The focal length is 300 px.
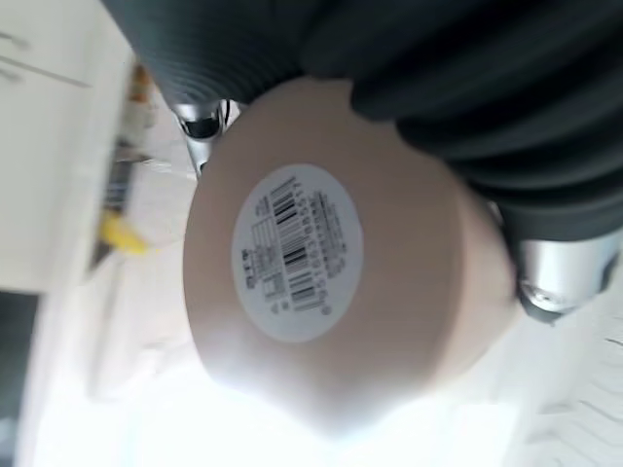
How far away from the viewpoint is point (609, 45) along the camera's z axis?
4.0 centimetres

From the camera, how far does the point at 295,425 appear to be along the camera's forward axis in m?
0.07

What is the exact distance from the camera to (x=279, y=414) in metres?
0.08

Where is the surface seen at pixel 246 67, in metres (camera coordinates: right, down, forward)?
(-0.017, -0.045, 0.073)

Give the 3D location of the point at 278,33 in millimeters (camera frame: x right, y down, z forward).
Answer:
(-8, -45, 62)

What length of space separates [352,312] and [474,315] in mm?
25

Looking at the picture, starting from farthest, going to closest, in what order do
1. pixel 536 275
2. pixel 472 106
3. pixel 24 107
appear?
pixel 24 107 > pixel 536 275 > pixel 472 106

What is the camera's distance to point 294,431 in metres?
0.07

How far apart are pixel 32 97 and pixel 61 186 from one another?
0.493ft

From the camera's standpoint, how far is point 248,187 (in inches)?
3.24

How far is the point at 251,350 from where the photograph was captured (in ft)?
0.27

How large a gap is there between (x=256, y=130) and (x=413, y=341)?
6.5cm

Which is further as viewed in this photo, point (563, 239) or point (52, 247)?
point (52, 247)

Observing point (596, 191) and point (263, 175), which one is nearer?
point (596, 191)

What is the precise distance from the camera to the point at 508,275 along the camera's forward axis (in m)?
0.08

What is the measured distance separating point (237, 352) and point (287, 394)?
0.75 inches

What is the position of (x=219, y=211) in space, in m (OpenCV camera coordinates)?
(-0.029, -0.012, 0.089)

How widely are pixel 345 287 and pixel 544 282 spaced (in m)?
0.05

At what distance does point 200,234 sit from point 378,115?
0.211 ft

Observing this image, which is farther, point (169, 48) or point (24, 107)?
point (24, 107)

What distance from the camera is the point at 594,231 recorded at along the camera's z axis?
0.06 meters

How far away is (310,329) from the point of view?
0.07 meters

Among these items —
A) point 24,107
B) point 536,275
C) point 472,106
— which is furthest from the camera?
point 24,107
